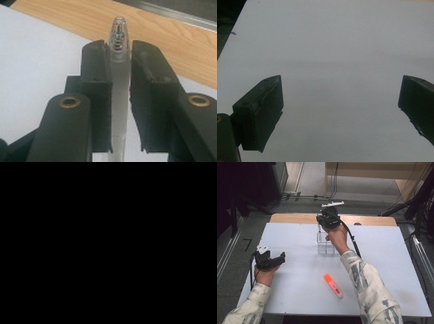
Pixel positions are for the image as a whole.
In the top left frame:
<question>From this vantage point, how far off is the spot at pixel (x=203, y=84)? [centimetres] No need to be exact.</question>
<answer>32 cm</answer>
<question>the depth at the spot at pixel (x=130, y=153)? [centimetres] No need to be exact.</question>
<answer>26 cm</answer>
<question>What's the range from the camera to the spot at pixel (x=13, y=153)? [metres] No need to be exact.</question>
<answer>0.07 m</answer>
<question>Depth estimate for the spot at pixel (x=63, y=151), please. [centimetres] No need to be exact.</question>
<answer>6 cm</answer>
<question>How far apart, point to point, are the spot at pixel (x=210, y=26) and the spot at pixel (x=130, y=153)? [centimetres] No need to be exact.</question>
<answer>114 cm</answer>
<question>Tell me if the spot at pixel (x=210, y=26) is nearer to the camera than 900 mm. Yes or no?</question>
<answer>no</answer>
